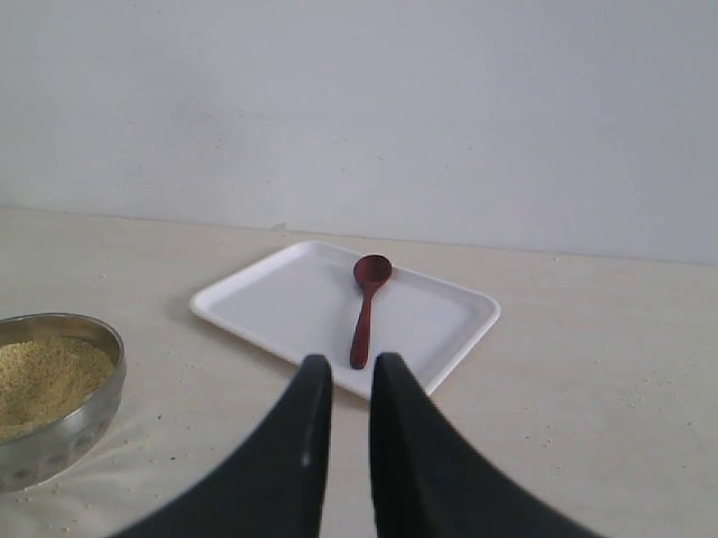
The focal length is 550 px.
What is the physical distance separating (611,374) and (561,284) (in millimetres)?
155

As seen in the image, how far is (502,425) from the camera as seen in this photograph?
1.353 feet

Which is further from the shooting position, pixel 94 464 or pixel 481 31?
pixel 481 31

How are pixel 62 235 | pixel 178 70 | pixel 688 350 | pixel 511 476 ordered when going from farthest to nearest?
1. pixel 62 235
2. pixel 178 70
3. pixel 688 350
4. pixel 511 476

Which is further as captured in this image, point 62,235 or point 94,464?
point 62,235

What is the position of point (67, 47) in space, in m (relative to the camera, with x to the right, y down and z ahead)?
(-0.344, -0.236, 0.664)

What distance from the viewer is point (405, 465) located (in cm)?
7.9

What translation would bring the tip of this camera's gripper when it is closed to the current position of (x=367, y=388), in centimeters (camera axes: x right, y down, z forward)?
(0.9, 8.1, 31.8)

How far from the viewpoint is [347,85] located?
2.051 feet

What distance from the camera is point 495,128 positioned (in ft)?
2.025

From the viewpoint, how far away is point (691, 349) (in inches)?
19.77

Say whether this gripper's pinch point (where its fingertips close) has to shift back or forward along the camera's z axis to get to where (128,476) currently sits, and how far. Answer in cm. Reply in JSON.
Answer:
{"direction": "forward", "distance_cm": 24.5}

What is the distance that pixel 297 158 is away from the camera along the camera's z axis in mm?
677

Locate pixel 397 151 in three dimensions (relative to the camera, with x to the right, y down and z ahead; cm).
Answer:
(4.8, -11.0, 65.1)

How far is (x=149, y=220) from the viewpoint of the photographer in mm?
754

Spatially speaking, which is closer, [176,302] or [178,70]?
[176,302]

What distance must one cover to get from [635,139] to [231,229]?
1.609ft

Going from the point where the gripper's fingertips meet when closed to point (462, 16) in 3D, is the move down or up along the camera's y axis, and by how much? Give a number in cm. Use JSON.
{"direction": "up", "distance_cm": 26.7}

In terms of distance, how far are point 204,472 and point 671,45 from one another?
0.566 m

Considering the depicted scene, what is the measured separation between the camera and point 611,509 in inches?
13.70

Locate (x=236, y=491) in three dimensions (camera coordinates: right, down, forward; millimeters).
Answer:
(-15, 30, 68)

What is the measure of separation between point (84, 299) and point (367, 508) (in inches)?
14.74

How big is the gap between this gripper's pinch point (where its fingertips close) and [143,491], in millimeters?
299

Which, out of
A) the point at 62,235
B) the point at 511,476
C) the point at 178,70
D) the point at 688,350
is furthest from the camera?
the point at 62,235

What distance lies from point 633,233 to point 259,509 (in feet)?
2.201

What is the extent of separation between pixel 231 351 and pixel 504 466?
24.5cm

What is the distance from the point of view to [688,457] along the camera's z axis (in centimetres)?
38.6
